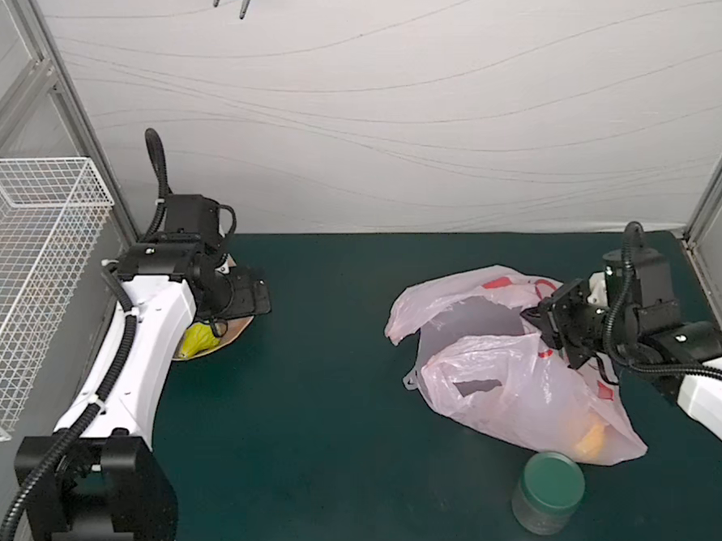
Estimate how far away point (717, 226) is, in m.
1.23
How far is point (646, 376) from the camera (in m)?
0.60
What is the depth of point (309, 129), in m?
1.08
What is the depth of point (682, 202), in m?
1.22
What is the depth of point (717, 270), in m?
1.24
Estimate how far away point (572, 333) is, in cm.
72.6
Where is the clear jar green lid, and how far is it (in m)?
(544, 504), 0.777 m
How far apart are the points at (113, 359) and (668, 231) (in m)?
1.16
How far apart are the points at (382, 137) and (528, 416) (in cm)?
59.2
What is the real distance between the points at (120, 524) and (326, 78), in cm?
76.1
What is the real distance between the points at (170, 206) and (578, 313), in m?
0.50
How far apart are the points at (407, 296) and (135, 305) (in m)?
0.49
